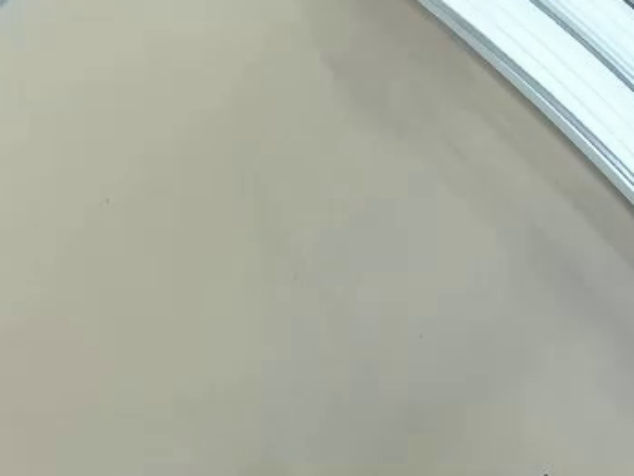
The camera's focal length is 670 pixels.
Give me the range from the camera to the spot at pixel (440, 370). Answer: The distance from the camera to the spot at pixel (440, 370) is 9.4 inches.
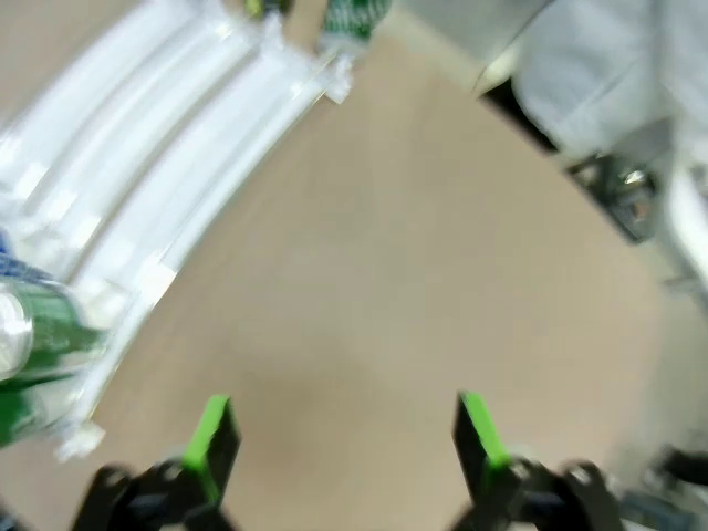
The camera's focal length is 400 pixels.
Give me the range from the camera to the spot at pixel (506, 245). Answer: The distance from the camera to the spot at pixel (506, 245) is 14.2 inches.
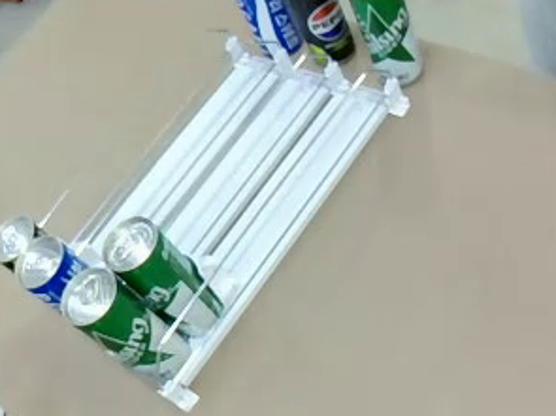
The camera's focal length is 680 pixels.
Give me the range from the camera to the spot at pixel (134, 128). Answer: The distance from the camera to the spot at pixel (134, 128) is 32.8 inches.
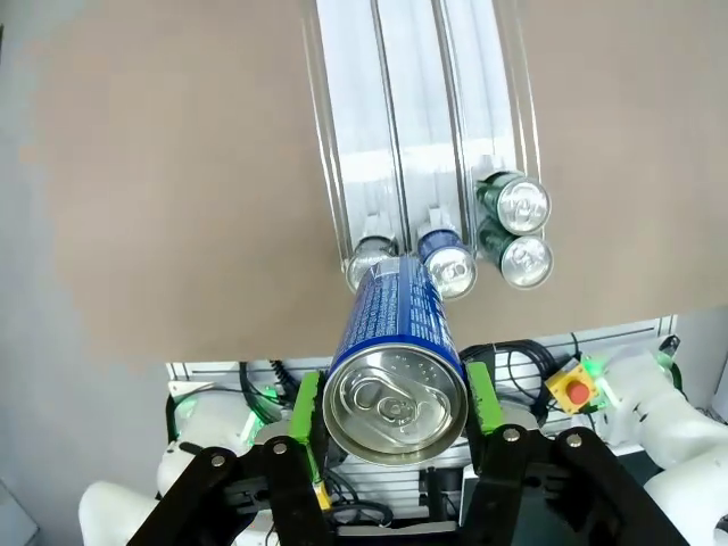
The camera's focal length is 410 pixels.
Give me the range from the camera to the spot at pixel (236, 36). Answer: The distance from the camera to the spot at pixel (236, 36) is 17.7 inches.
